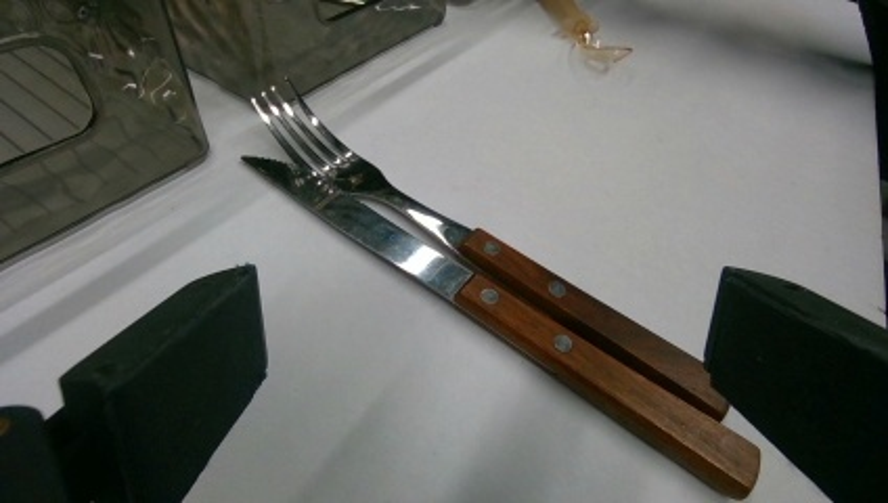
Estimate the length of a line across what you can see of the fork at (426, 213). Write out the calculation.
Actual span ≈ 21.6 cm
Opposite edges: (257, 98), (723, 416)
Span in pixels = √((723 - 257)² + (416 - 98)²) = 564 px
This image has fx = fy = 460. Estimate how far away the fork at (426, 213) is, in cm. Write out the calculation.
Distance from the camera = focal length · actual span / span in pixels = 460 · 21.6 / 564 = 17.6 cm
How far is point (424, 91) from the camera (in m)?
0.239
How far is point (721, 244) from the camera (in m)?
0.197
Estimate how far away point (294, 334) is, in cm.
14.3
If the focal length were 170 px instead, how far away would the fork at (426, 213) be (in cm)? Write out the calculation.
Distance from the camera = focal length · actual span / span in pixels = 170 · 21.6 / 564 = 6.5 cm
